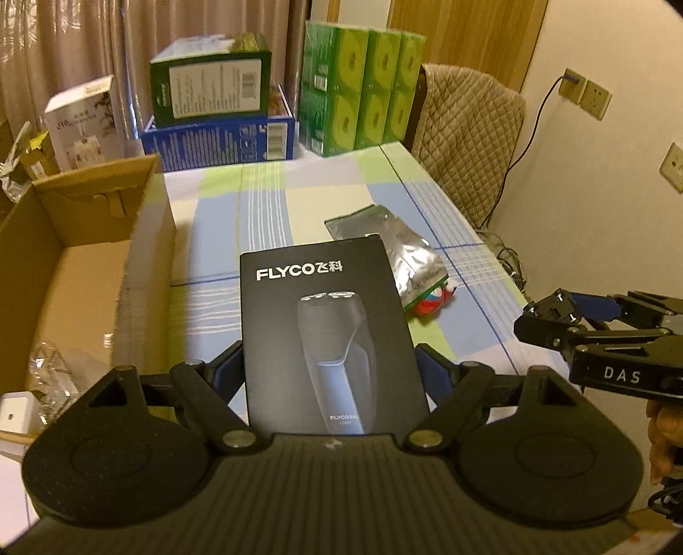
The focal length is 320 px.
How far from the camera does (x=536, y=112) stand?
29.40 inches

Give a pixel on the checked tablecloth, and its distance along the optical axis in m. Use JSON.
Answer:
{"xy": [273, 200], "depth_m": 0.493}

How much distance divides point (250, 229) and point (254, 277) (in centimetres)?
31.1

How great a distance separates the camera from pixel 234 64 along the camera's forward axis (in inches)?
16.17

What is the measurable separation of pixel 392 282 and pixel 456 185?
0.873 m

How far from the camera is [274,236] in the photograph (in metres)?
0.442

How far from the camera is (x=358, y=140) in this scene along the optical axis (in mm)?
626

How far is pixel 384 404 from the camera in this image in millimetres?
117

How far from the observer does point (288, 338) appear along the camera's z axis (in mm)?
133

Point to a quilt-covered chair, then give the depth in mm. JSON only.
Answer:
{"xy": [469, 141], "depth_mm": 803}

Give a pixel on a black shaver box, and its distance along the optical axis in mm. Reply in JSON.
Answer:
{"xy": [328, 333], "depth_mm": 133}

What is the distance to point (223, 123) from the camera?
0.483 meters

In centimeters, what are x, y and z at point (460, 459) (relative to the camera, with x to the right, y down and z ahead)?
(2.5, 3.6, 5.0)

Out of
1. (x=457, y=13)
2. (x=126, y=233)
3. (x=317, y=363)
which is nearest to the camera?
(x=317, y=363)

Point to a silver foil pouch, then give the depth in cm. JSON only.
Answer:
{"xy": [397, 243], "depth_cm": 37.2}

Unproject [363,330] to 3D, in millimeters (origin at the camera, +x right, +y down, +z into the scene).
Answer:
(13, 25, 134)

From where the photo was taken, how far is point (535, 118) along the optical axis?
0.756 meters

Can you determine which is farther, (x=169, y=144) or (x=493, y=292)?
(x=169, y=144)

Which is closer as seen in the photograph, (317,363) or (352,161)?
(317,363)

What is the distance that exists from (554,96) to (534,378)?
38.99 inches

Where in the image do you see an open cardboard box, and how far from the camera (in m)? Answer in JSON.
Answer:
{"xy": [64, 273], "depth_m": 0.337}

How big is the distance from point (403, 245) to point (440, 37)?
0.628 m
